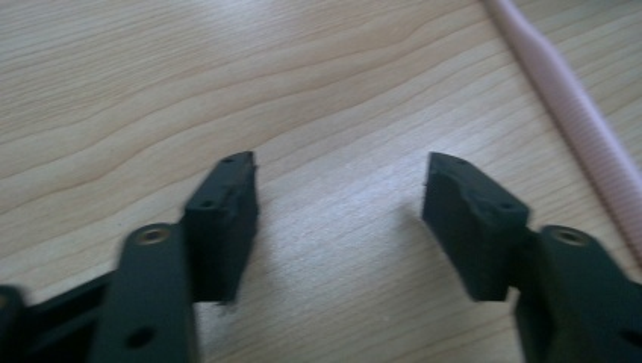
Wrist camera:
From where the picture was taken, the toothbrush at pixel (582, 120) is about 130mm away.
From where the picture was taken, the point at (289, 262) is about 105mm away.
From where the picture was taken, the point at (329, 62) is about 139mm away.
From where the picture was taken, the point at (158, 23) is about 147mm away.
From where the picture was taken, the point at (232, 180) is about 80mm away.
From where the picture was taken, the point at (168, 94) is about 131mm away.
